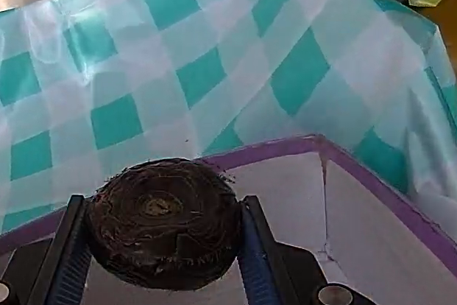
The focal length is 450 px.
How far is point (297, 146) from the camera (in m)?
0.273
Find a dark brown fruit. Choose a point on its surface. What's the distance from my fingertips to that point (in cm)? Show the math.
Where the fingertips would meet: at (168, 222), depth ~ 12.9 cm
Dark brown fruit: at (162, 225), depth ~ 10.4 cm
Ahead = object depth - fingertip depth = 10.4 - 12.9 = -2.5 cm
Right of the fingertips ~ -0.2 cm
Down from the fingertips ~ -0.6 cm
Straight-line distance = sqrt(ahead**2 + right**2 + down**2) = sqrt((-2.5)**2 + (-0.2)**2 + (-0.6)**2) = 2.6 cm
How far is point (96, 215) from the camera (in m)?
0.108
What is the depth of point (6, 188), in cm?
50.0
